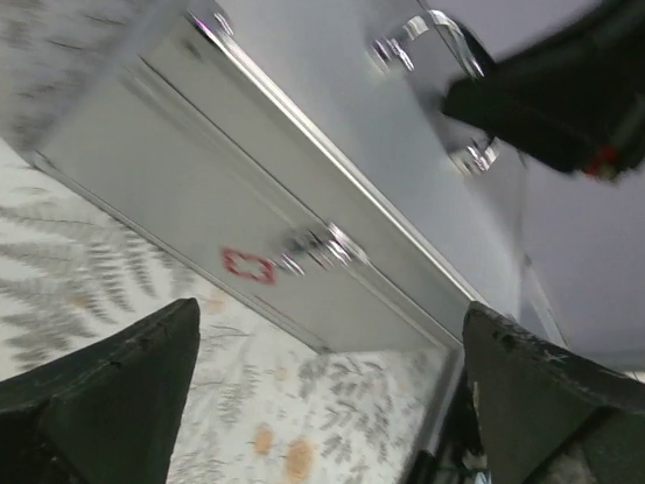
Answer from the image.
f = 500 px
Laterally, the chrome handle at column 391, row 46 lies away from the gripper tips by 3.2 cm right.
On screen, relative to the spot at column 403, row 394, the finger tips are higher.
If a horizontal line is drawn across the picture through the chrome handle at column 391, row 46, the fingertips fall below it.
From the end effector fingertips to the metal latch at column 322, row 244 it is 12.6 cm.
